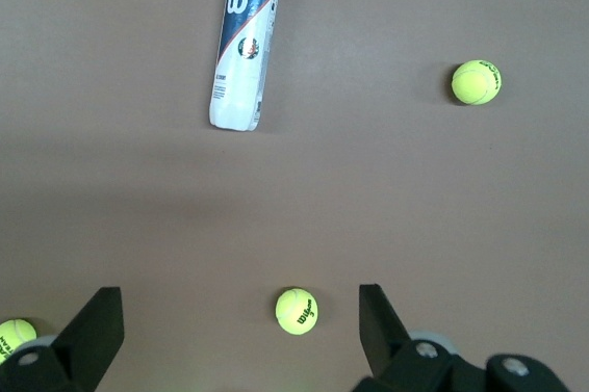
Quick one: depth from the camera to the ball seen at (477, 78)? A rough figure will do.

58 cm

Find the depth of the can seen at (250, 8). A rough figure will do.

55 cm

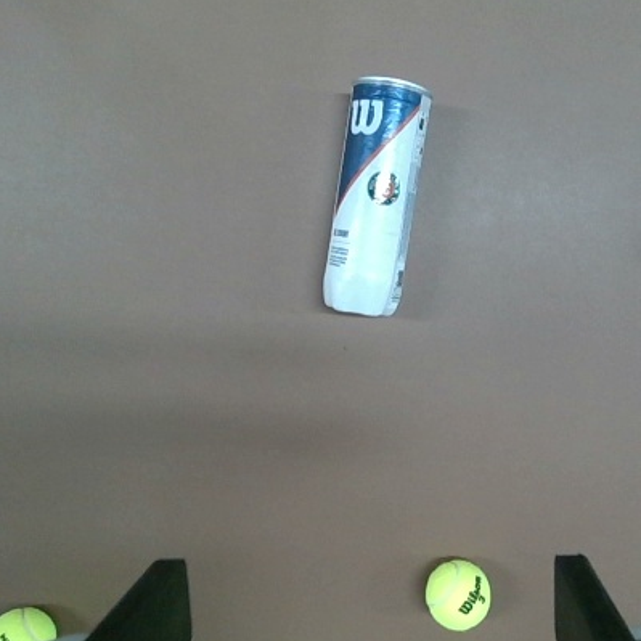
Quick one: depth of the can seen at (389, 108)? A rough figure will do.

54 cm

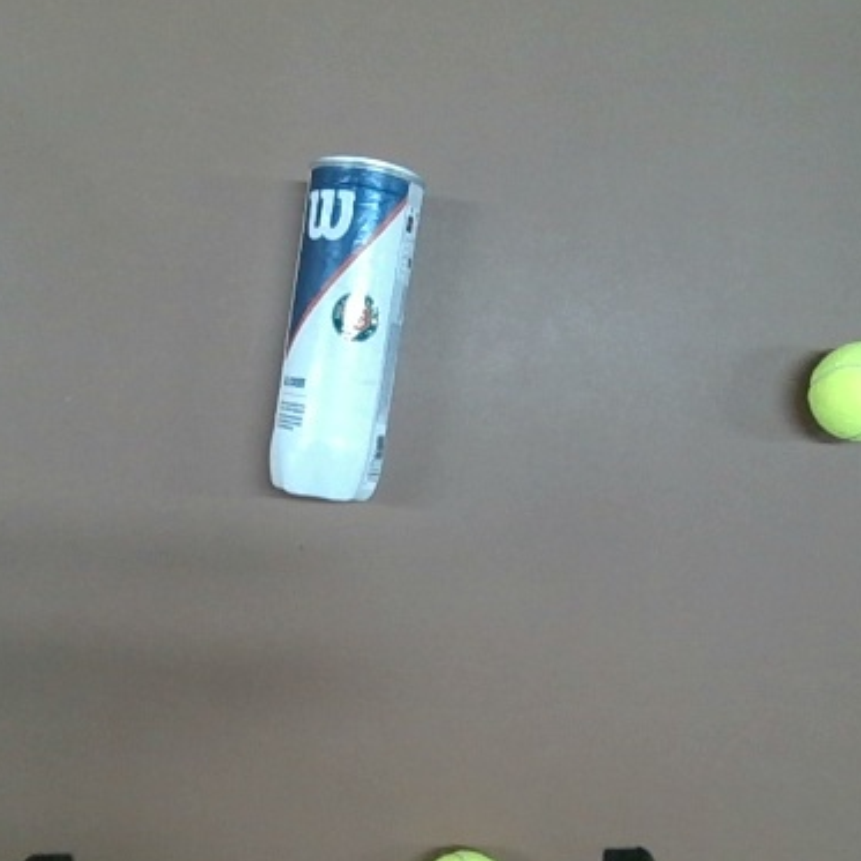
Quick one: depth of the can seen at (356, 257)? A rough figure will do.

55 cm

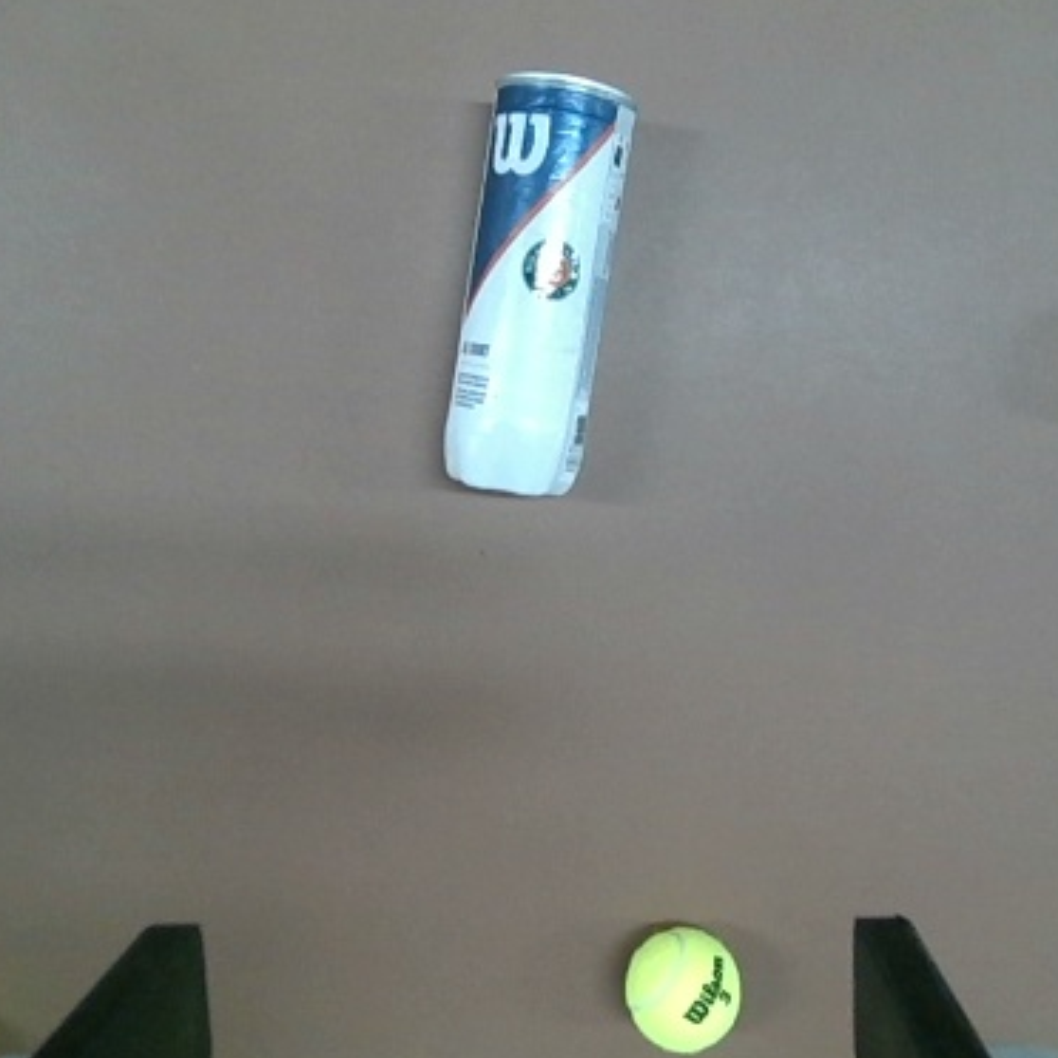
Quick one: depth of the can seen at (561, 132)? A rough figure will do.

54 cm

